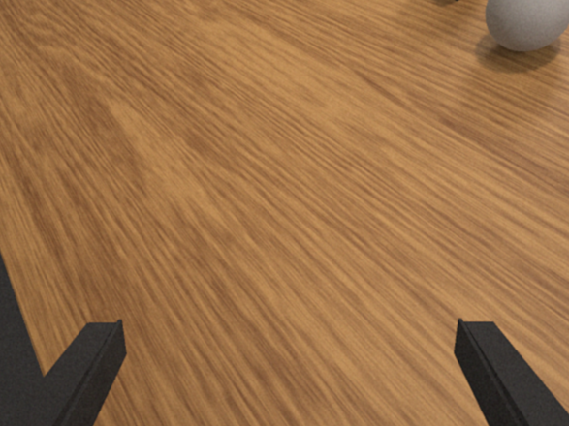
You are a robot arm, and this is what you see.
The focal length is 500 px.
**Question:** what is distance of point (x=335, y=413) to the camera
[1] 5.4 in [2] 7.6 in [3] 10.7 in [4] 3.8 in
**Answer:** [2]

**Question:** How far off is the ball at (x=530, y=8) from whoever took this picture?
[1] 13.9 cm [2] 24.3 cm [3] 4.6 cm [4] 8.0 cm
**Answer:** [2]

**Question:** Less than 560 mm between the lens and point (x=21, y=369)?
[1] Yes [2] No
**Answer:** [2]

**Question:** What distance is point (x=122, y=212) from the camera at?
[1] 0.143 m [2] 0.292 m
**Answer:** [2]

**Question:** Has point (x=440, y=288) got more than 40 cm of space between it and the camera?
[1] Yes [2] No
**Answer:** [2]

